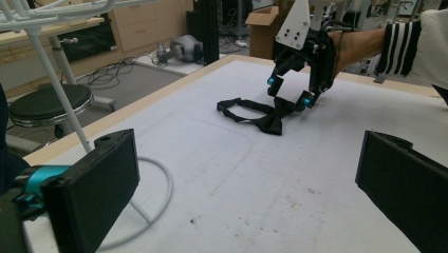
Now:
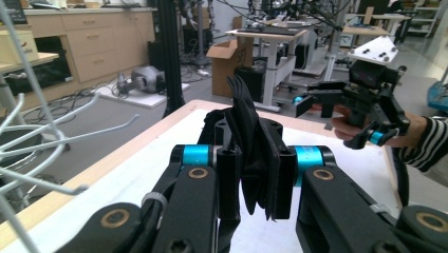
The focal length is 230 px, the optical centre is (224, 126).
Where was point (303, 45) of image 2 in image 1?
[354, 12]
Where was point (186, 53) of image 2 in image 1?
[224, 24]
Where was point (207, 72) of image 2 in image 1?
[245, 43]
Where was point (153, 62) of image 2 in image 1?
[191, 32]
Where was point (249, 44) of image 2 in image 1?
hidden
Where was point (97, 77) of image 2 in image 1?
[139, 47]
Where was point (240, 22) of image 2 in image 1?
out of view
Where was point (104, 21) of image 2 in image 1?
out of view
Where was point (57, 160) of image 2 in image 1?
hidden
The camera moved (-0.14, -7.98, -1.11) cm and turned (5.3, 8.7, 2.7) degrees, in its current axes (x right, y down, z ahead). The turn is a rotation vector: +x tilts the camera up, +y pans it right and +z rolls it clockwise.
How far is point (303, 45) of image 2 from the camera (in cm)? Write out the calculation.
In image 1: (354, 12)
Lens distortion: small
Without the rotation = (354, 12) rotated by (-5.3, -8.7, -2.7) degrees = (303, 39)
Parallax in y = 39 − 45 = -6 px, too small to triangulate
Depth ≈ 318.6 cm
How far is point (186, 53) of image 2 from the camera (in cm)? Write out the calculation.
In image 1: (224, 24)
Lens distortion: small
Without the rotation = (224, 24) rotated by (-5.3, -8.7, -2.7) degrees = (185, 48)
Parallax in y = 48 − 53 = -5 px, too small to triangulate
Depth ≈ 368.8 cm
